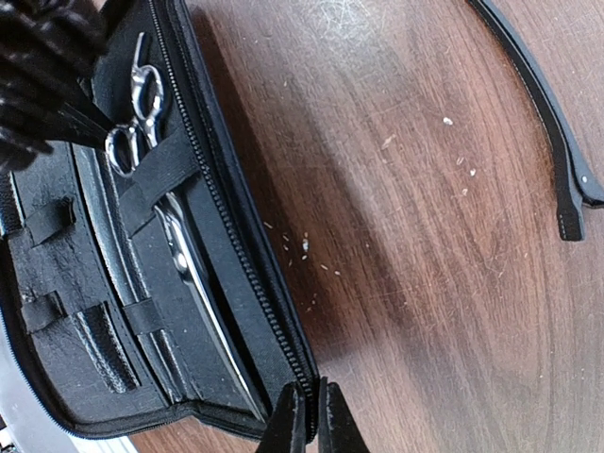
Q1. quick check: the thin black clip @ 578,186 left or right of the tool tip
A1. right

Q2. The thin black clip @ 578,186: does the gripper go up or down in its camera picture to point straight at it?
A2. up

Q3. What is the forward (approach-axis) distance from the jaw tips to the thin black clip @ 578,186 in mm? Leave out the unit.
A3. 21

